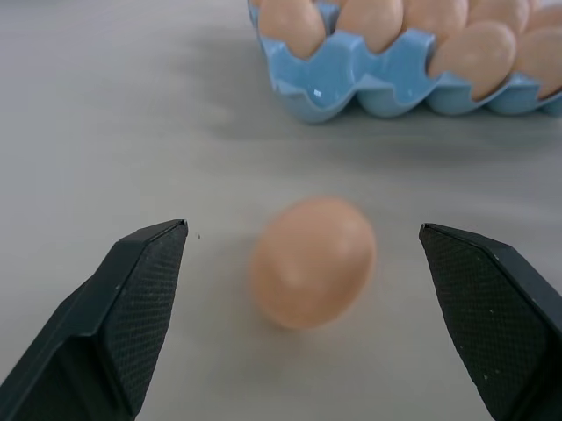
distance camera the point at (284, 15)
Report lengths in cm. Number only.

20

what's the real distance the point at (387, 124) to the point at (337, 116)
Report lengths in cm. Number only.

3

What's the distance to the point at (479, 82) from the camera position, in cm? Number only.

19

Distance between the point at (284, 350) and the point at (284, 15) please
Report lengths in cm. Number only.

19

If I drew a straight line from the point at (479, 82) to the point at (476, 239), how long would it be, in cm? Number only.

15

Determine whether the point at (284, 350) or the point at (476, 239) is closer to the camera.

point at (476, 239)

